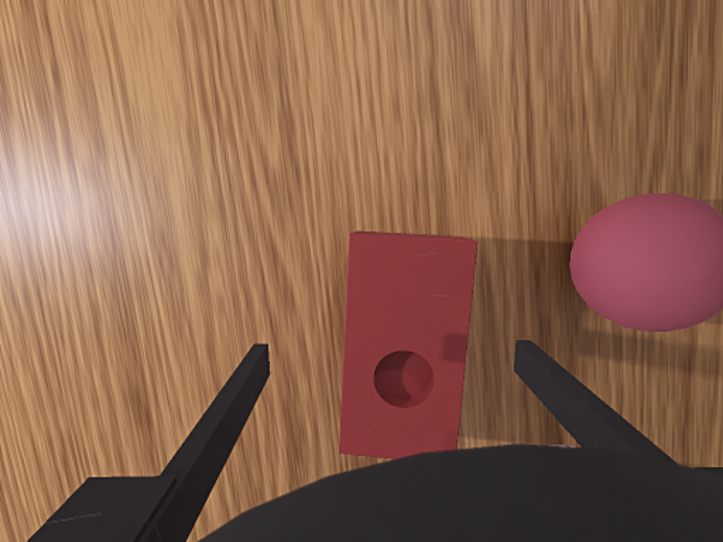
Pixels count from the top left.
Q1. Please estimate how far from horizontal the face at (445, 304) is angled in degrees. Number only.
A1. 0

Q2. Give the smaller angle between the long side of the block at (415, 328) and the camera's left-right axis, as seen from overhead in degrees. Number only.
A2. 87

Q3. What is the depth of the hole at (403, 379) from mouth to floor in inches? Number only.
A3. 0.3

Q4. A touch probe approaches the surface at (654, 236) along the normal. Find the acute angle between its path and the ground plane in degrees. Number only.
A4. 52

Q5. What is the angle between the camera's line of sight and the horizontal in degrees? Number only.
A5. 81

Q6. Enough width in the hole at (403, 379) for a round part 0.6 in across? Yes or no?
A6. Yes.

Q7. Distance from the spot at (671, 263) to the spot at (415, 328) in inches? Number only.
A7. 3.6

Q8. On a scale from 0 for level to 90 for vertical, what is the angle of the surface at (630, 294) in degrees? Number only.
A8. 48

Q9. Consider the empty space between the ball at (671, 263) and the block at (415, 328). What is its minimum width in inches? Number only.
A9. 1.7

